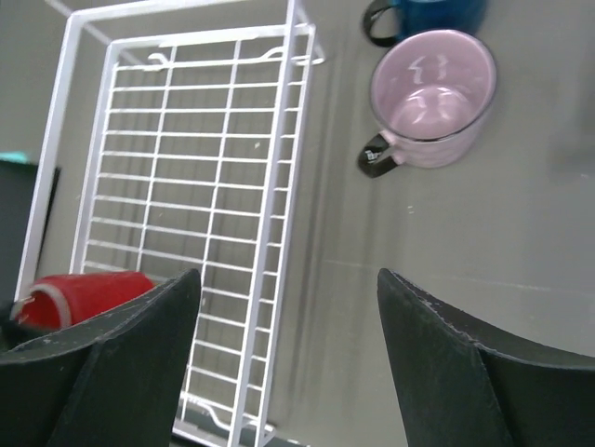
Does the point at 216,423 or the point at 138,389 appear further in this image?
the point at 216,423

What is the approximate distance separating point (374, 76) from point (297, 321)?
0.237 metres

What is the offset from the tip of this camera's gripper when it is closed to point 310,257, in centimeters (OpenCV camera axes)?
(1.8, 1.1, 22.4)

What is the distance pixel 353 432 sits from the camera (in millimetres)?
337

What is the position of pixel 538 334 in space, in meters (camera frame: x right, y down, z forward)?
(0.199, 0.089, 0.297)

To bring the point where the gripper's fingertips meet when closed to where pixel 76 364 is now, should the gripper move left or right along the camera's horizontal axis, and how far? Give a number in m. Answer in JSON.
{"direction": "left", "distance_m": 0.036}

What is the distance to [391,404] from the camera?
0.329 m

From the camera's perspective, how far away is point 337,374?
1.145 feet

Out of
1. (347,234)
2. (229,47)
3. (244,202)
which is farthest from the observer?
(229,47)

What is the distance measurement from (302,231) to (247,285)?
0.276 feet

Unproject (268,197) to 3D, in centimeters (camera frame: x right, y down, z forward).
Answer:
(-2.3, -2.3, 28.9)

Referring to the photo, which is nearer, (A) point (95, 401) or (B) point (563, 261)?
(A) point (95, 401)

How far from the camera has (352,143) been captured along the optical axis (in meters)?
0.372

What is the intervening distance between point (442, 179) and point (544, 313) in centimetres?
14.1

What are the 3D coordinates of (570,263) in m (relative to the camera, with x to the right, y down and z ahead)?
(0.224, 0.030, 0.295)

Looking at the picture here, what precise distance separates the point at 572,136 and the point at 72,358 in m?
0.378

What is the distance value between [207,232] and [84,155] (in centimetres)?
24.0

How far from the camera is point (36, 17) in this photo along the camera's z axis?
582 mm

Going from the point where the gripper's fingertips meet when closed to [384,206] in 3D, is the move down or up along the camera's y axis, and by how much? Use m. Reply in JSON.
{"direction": "up", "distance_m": 0.040}

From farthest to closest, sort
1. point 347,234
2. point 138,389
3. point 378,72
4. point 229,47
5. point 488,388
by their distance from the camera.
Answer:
point 229,47, point 347,234, point 378,72, point 138,389, point 488,388

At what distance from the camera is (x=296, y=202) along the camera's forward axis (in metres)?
0.386

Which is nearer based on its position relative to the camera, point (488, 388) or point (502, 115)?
point (488, 388)

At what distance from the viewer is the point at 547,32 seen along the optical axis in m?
0.322

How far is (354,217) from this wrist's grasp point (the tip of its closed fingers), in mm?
223

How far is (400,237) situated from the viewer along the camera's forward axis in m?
0.345

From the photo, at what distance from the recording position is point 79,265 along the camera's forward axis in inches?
17.07
